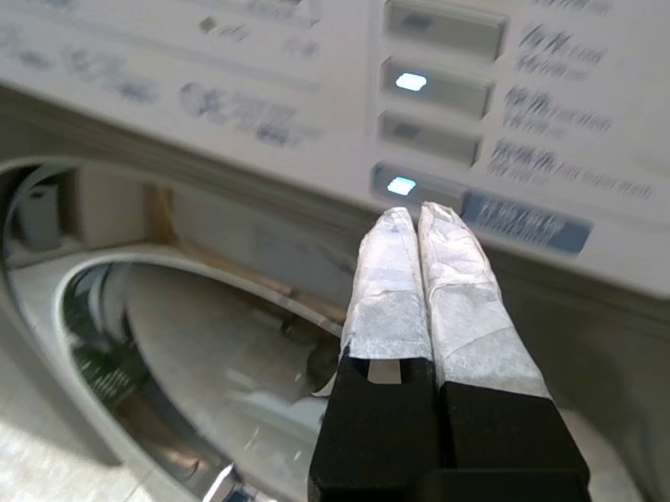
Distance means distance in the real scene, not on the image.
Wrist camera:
[INFO] the spot at (391,286) to the spot at (133,155) dist: 6 inches
[INFO] the spot at (216,403) distance to camera: 18 inches
[INFO] more distant: the spot at (133,155) or the spot at (400,203): the spot at (133,155)
[INFO] the spot at (621,13) distance from viewpoint: 4 inches
[INFO] the spot at (465,205) camera distance: 6 inches
[INFO] which farther the spot at (391,286) vs the spot at (608,346): the spot at (608,346)
[INFO] range the spot at (465,205) to the spot at (608,346): 3 inches
